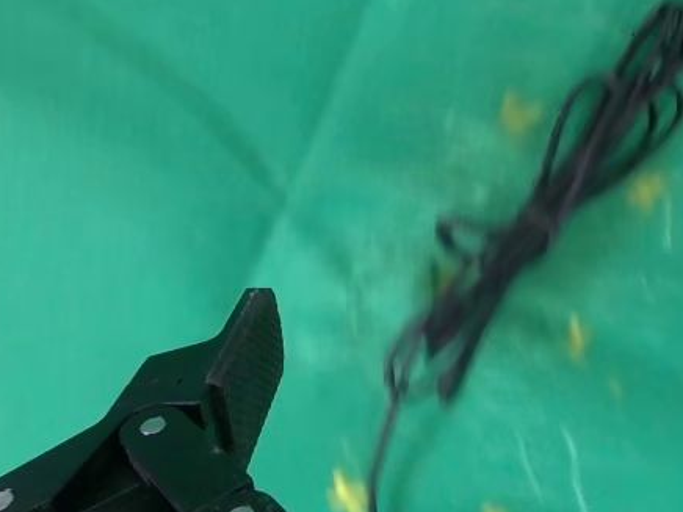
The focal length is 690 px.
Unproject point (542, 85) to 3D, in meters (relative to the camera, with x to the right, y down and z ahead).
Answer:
(0.064, -0.054, 0.211)

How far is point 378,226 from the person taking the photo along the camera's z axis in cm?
21.7

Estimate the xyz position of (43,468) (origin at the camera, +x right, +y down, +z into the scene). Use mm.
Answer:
(-40, 29, 100)

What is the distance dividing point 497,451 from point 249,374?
0.464 feet

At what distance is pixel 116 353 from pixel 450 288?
0.343 feet

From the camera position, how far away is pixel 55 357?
0.712ft

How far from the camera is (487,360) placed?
233mm

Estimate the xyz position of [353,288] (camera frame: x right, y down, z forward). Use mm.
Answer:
(4, 11, 221)

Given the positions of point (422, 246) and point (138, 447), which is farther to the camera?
point (422, 246)

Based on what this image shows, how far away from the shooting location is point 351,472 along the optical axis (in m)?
0.236

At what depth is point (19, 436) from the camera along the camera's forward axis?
221mm

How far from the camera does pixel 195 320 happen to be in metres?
0.218

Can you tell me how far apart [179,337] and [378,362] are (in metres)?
0.063

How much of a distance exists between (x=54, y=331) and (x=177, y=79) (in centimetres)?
8.2

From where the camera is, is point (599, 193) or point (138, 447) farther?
point (599, 193)

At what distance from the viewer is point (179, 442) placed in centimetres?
9.9

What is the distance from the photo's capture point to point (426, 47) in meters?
0.205

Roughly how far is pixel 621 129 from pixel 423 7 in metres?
0.073

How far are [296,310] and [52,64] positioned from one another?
9.6cm

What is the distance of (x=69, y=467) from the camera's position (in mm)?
99

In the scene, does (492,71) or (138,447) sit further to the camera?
(492,71)
